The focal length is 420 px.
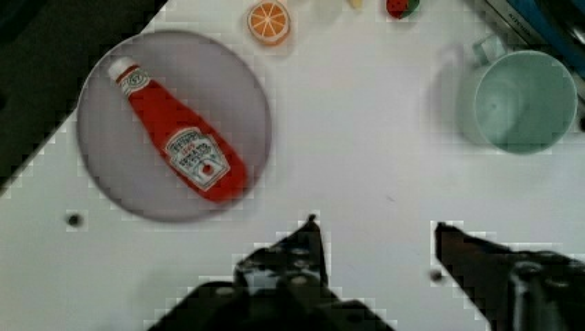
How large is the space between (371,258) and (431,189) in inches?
4.43

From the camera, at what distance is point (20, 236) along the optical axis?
519 mm

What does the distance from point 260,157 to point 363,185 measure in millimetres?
132

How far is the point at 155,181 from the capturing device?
505mm

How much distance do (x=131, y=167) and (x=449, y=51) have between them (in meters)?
0.411

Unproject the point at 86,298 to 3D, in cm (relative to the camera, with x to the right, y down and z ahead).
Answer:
(-25.8, 16.7, 51.9)

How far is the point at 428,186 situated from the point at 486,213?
7.9 centimetres

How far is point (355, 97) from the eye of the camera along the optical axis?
0.528 metres

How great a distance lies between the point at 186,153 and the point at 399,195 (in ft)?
0.851

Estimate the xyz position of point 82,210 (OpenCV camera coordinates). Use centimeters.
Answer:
(-26.4, 6.0, 52.0)

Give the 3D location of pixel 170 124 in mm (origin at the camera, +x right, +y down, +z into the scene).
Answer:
(-143, -40, 473)

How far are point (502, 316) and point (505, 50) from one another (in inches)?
18.53

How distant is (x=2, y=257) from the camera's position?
0.517m

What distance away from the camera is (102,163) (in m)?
0.496

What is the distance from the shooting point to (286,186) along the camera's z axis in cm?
52.4

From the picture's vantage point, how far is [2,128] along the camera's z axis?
3.981ft

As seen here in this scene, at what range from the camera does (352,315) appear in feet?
0.274

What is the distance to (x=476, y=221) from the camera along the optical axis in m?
0.529
